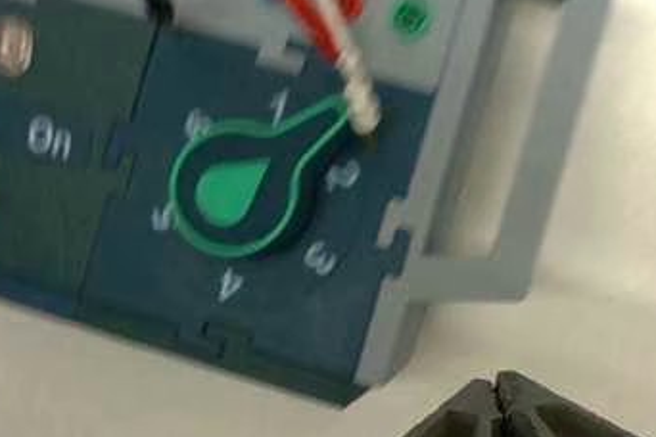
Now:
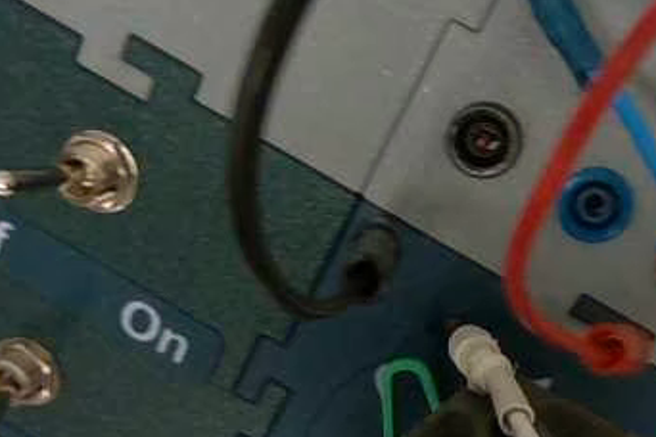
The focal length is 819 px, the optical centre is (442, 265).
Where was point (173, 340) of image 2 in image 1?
[61, 143]
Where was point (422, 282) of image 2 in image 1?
[203, 59]
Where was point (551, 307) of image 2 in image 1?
[275, 52]
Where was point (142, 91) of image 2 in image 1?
out of view
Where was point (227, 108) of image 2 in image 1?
out of view
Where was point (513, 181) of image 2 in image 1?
out of view
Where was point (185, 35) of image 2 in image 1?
out of view
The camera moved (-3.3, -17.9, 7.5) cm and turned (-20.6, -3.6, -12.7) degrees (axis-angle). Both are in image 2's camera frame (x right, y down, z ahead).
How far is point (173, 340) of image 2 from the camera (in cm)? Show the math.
Same point in image 1: (61, 143)
Lens distortion: small
With the camera's turn undone = (61, 143) rotated by (20.6, 3.6, 12.7) degrees = (146, -270)
Disparity in y = -270 - 340 = -610 px
Pixels from centre = -270 - 265 = -535 px
Depth = (focal length * move down - pixels from centre * move ahead) / disparity = (819 * (-17.9) - (-535) * 7.5) / (-610) = (-14660.1 - (-4012.5)) / (-610) = -10647.6 / (-610) = 17.5 cm
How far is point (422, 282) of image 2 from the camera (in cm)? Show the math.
Same point in image 1: (203, 59)
Lens distortion: small
With the camera's turn undone = (203, 59) rotated by (20.6, 3.6, 12.7) degrees = (314, -348)
Disparity in y = -348 - 282 = -630 px
Pixels from centre = -348 - 265 = -613 px
Depth = (focal length * move down - pixels from centre * move ahead) / disparity = (819 * (-17.9) - (-613) * 7.5) / (-630) = (-14660.1 - (-4597.5)) / (-630) = -10062.6 / (-630) = 16.0 cm
